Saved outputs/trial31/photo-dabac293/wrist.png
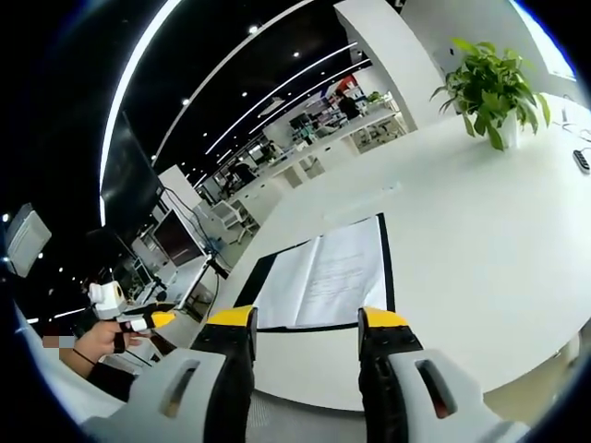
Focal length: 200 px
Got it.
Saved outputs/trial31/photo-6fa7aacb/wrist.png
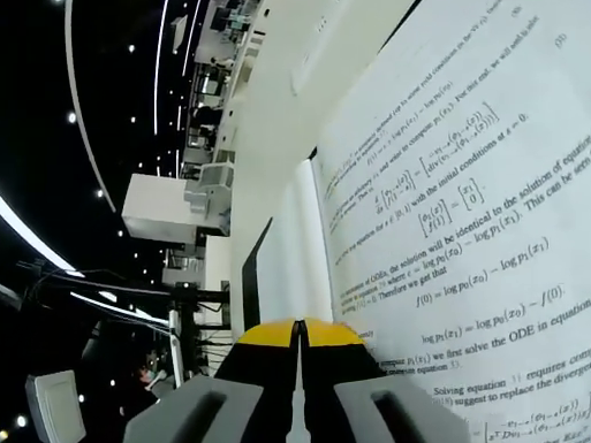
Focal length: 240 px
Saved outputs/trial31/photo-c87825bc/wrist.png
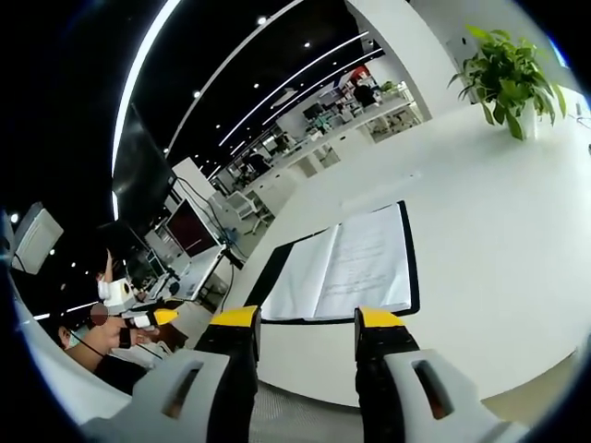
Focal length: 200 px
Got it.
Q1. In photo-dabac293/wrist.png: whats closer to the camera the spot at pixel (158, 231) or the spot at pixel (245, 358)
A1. spot at pixel (245, 358)

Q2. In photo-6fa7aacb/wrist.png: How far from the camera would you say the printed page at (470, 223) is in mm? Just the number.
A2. 53

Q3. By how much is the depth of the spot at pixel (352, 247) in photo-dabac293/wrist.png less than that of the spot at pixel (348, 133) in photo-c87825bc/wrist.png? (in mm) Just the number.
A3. 1766

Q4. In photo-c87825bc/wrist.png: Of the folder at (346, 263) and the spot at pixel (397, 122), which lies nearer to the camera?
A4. folder at (346, 263)

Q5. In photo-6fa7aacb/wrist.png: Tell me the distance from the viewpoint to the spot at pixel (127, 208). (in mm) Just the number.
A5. 3713

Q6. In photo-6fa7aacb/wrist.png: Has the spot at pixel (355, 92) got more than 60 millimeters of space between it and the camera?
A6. yes

